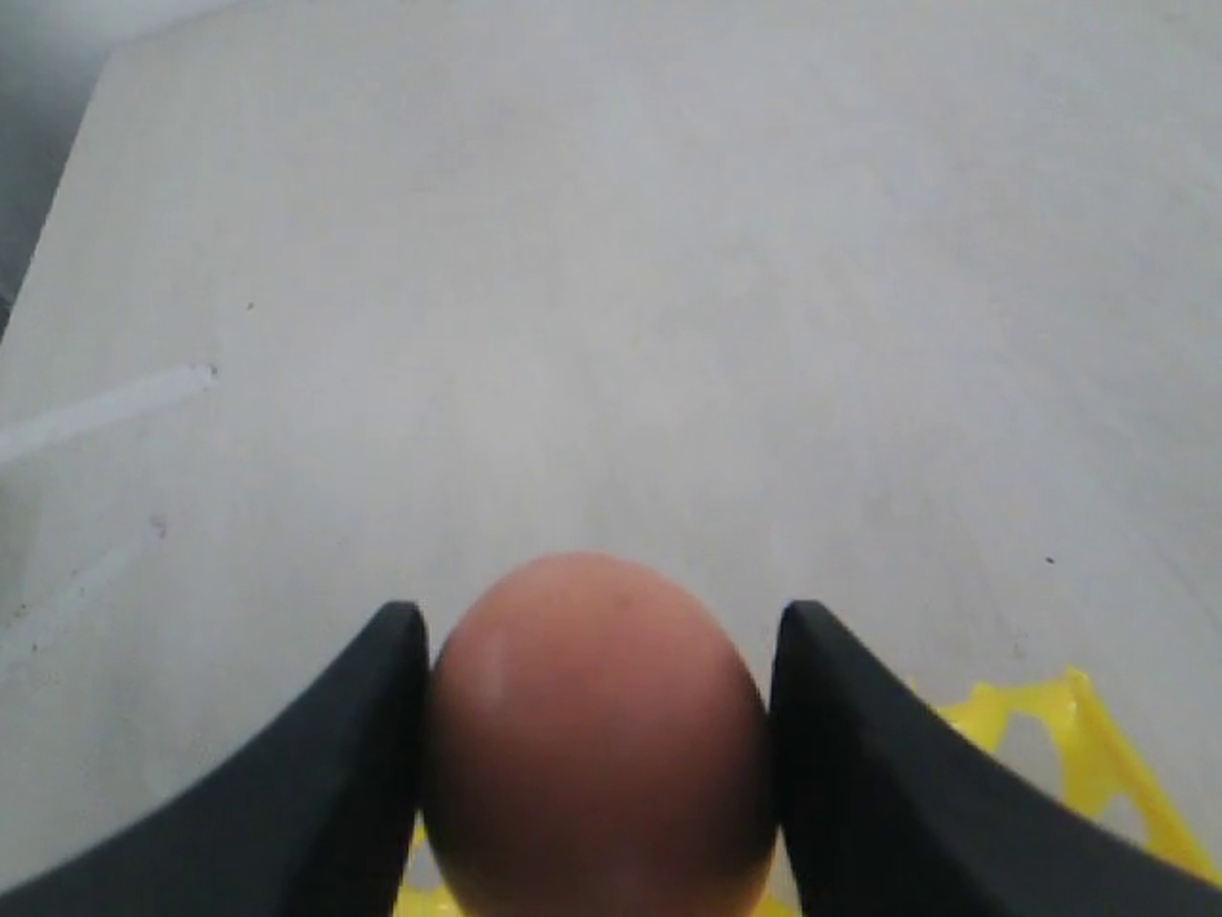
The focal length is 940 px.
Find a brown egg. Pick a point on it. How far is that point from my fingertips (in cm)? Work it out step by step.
Where the fingertips would meet: pixel (604, 669), depth ≈ 12.0 cm
Brown egg: pixel (600, 765), depth ≈ 9.2 cm
Forward = object depth - fingertip depth = 9.2 - 12.0 = -2.8 cm
Right of the fingertips ≈ 0.0 cm
Down from the fingertips ≈ 0.2 cm
Straight-line distance = sqrt(forward^2 + right^2 + down^2) = sqrt((-2.8)^2 + 0.0^2 + 0.2^2) = 2.8 cm
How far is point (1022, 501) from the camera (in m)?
0.243
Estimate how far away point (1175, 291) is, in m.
0.277
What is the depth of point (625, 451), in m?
0.287
